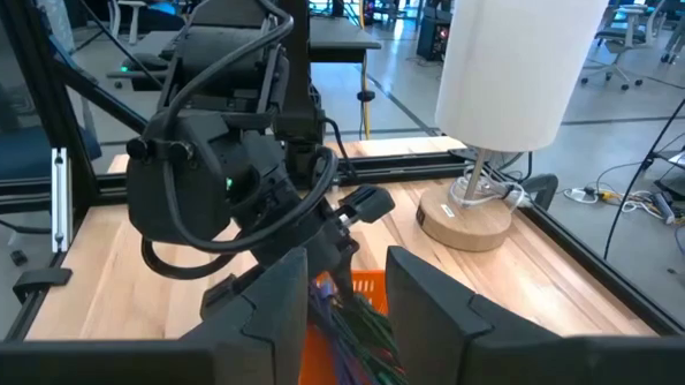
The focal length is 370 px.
- Estimate the sideways and vertical offset of the white lamp shade near (522, 30) from the gripper's line of sight.
Options: right: 8.2 in; up: 3.3 in | right: 8.2 in; down: 3.3 in | left: 8.2 in; up: 3.3 in | left: 8.2 in; down: 3.3 in
- right: 8.2 in; up: 3.3 in
- Determine if the end effector, advanced 8.9 in along its pointing direction, would still be short of the white lamp shade near (522, 30).
Options: No | Yes
- Yes
